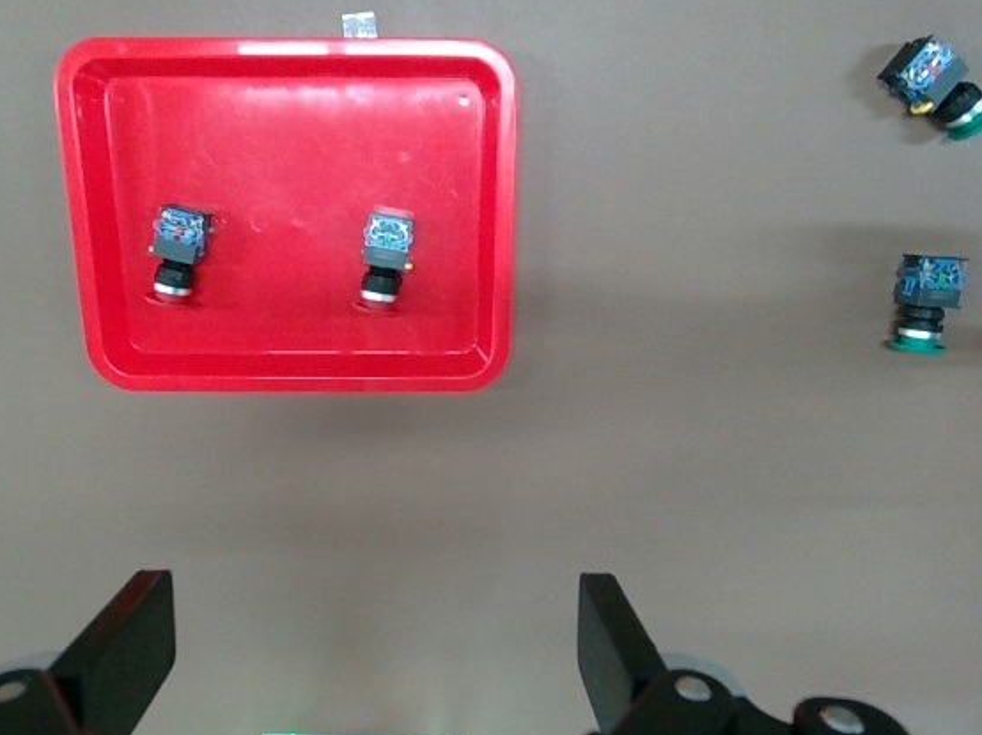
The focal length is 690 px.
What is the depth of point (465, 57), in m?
0.490
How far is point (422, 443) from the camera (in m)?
0.591
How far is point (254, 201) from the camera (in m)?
0.537
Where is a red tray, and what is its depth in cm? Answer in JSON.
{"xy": [277, 135], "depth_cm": 52.5}
